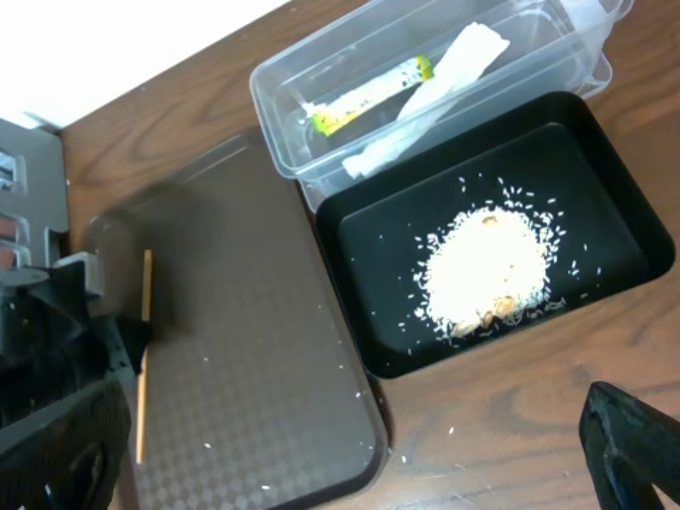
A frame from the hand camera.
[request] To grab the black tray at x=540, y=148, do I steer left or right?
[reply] right
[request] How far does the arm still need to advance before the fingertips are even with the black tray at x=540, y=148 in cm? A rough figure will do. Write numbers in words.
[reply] thirty-seven centimetres
